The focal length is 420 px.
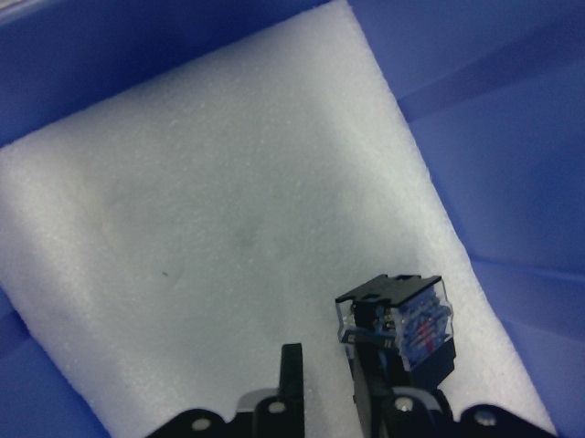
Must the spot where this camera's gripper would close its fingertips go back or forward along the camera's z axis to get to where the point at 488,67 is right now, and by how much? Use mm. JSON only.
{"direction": "back", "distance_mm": 24}

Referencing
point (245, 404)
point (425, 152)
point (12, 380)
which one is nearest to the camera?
point (245, 404)

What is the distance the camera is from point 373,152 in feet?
0.617

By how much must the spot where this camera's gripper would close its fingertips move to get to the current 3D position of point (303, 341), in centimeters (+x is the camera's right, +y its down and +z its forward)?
(-0.9, -0.6, 1.8)

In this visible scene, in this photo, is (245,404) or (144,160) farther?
(144,160)

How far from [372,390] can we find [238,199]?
0.092 m

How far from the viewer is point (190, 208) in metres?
0.173

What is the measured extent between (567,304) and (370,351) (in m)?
0.076

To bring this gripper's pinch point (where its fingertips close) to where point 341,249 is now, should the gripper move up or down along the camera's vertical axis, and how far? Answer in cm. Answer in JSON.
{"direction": "up", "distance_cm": 4.5}

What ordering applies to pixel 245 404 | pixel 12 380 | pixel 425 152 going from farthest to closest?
pixel 425 152, pixel 12 380, pixel 245 404

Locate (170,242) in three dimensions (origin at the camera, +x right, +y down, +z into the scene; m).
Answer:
(-0.050, 0.009, 0.171)

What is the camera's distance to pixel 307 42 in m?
0.184

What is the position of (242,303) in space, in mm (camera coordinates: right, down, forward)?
(-22, 34, 175)

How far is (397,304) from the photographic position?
0.140 m

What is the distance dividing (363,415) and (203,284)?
0.079 metres

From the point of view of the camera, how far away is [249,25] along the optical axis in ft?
0.563

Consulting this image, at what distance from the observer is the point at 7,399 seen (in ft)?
0.493

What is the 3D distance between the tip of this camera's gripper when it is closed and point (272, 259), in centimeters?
5.0

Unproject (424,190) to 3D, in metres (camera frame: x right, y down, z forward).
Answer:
(0.059, -0.014, 0.193)

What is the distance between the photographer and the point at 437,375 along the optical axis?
14.9 centimetres

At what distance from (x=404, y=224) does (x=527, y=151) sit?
6.3 cm

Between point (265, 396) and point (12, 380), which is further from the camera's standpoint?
point (12, 380)

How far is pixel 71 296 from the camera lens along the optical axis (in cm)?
16.2

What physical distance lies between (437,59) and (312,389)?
0.135 metres

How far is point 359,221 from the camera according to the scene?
18.7cm

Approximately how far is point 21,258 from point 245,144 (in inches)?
3.79
